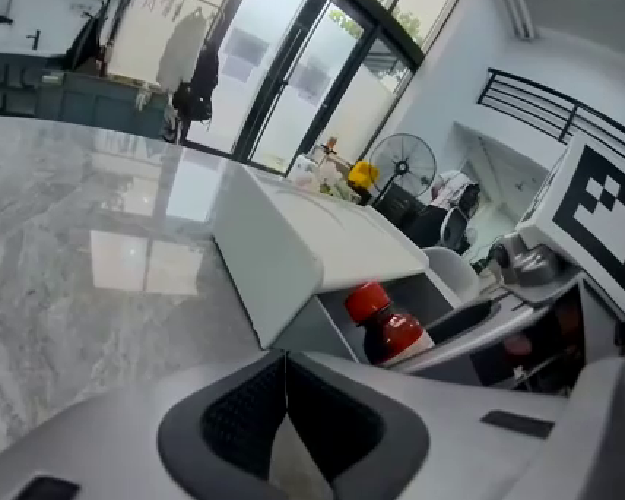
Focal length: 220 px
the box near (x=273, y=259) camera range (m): 0.146
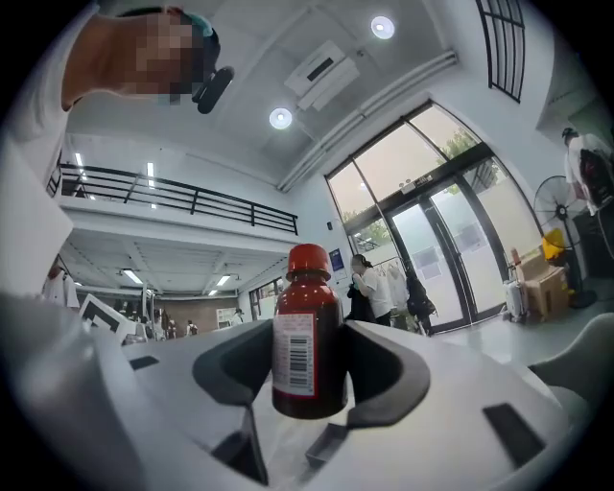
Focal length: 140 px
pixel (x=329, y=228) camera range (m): 3.271
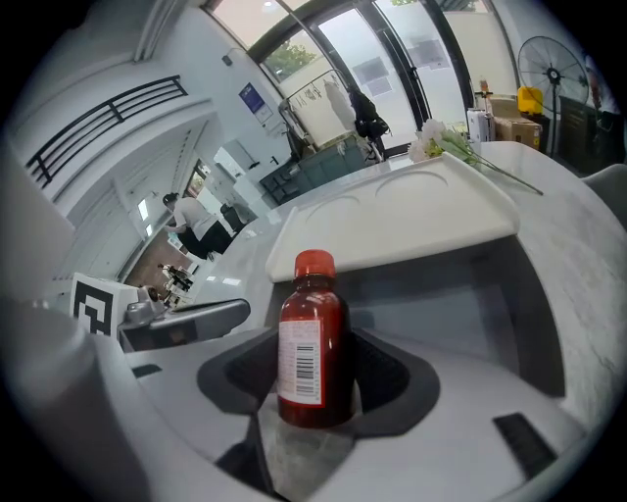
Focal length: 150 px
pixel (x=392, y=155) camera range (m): 1.958
